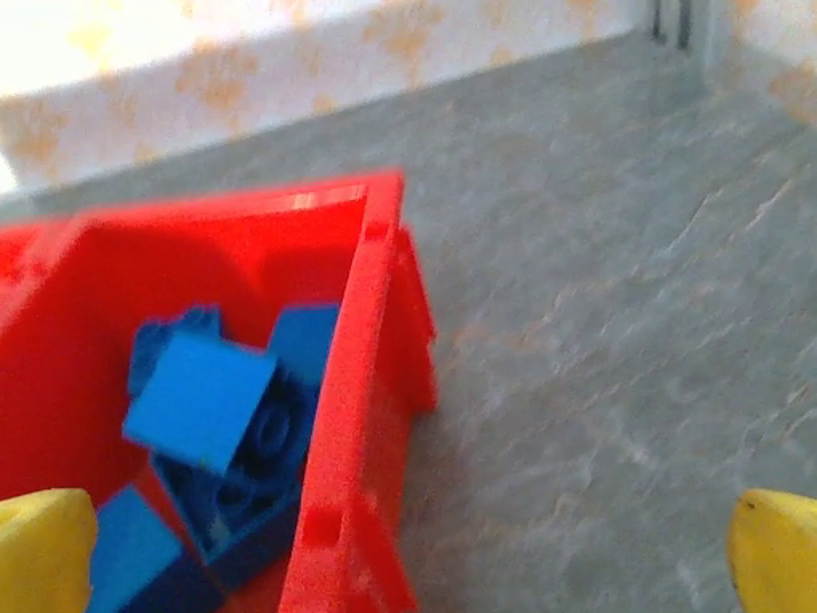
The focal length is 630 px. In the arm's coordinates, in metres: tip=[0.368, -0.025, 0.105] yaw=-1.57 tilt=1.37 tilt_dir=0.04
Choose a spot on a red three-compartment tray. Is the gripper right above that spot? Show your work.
Red three-compartment tray: at (16, 319)
Going straight down, the gripper lands: below the image
Error right in the image: about -0.118 m
Error up in the image: about 0.083 m
Image right, in the arm's axes = (cos(yaw), sin(yaw)) = (cos(-1.57), sin(-1.57)) = (0.001, -1.000)
Image up, in the arm's axes = (-sin(yaw), cos(yaw)) = (1.000, 0.001)
Move = error right * image right + error up * image up = -0.118 * (0.001, -1.000) + 0.083 * (1.000, 0.001) = (0.083, 0.118) m
Target = tip + move = (0.368, -0.025) + (0.083, 0.118) = (0.451, 0.093) m
Distance to move = sqrt(0.083^2 + 0.118^2) = 0.144 m
Lined up (within 0.02 m)? 0.144 >= 0.02, so no
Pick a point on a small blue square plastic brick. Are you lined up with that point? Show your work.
Small blue square plastic brick: at (196, 407)
Going straight down, the gripper lands: below the image
Error right in the image: about -0.066 m
Error up in the image: about 0.061 m
Image right, in the arm's axes = (cos(yaw), sin(yaw)) = (cos(-1.57), sin(-1.57)) = (0.001, -1.000)
Image up, in the arm's axes = (-sin(yaw), cos(yaw)) = (1.000, 0.001)
Move = error right * image right + error up * image up = -0.066 * (0.001, -1.000) + 0.061 * (1.000, 0.001) = (0.061, 0.066) m
Target = tip + move = (0.368, -0.025) + (0.061, 0.066) = (0.429, 0.041) m
Distance to move = sqrt(0.061^2 + 0.066^2) = 0.090 m
Lined up (within 0.02 m)? 0.090 >= 0.02, so no
